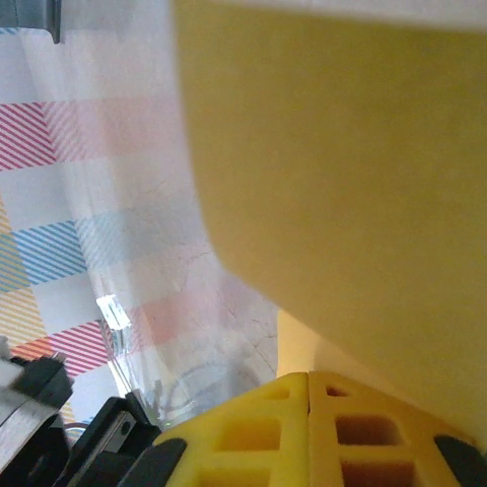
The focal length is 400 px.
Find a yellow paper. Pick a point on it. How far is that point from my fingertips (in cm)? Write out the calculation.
Where the fingertips would meet: pixel (309, 395), depth ≈ 9.3 cm
Yellow paper: pixel (387, 167), depth ≈ 6.3 cm
Forward = object depth - fingertip depth = 6.3 - 9.3 = -3.0 cm
Right of the fingertips ≈ 1.2 cm
Down from the fingertips ≈ -4.7 cm
Total distance = √(forward² + right² + down²) = √((-3.0)² + 1.2² + (-4.7)²) = 5.7 cm
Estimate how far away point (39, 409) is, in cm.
12.3
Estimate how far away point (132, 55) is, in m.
0.15
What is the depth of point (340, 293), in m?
0.08
